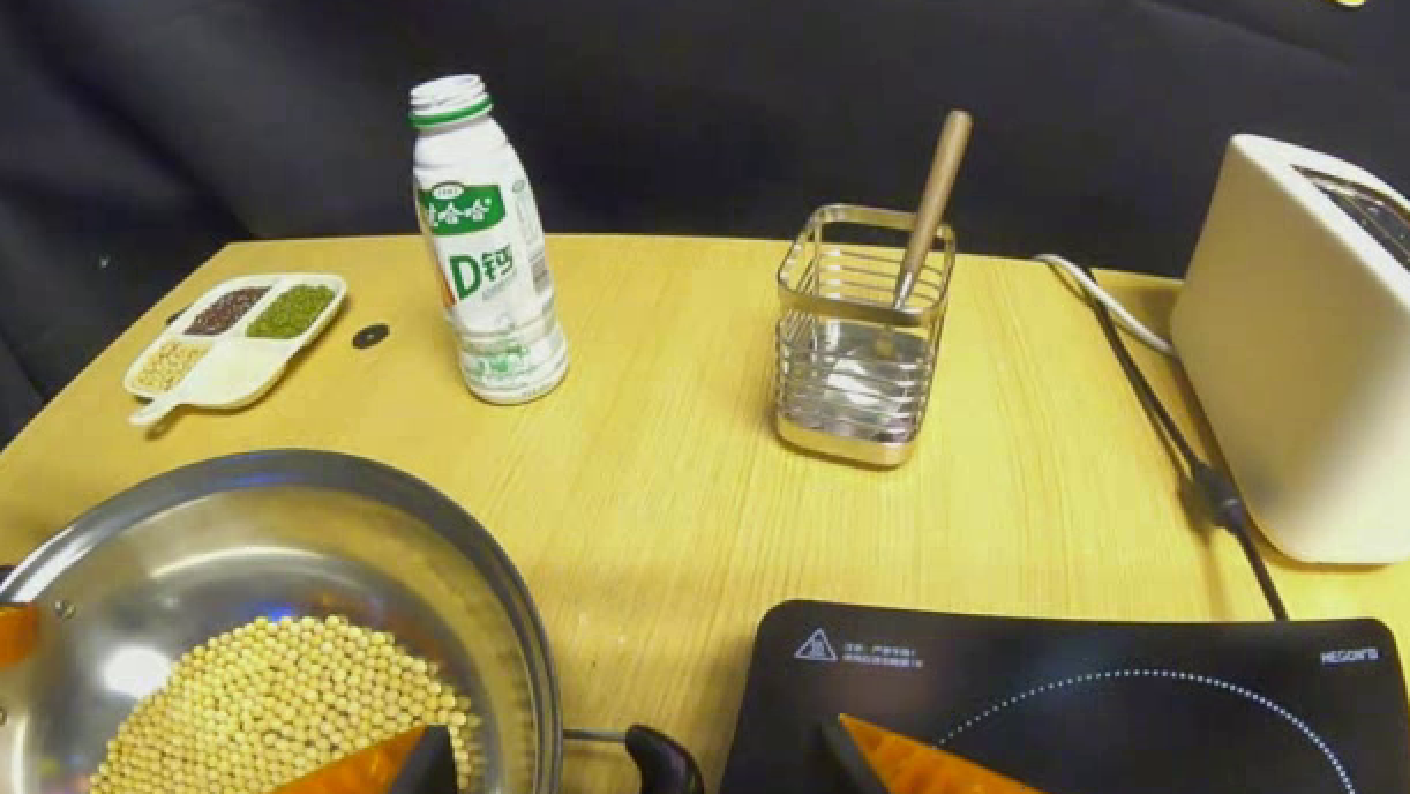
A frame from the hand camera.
> Hit the white bottle at 485,238 sideways toward the nearest side edge of the frame. Which way is that, left or right?
left
> Compared with the left side of the image, does the right side show less or more of the white bottle at 485,238?
less
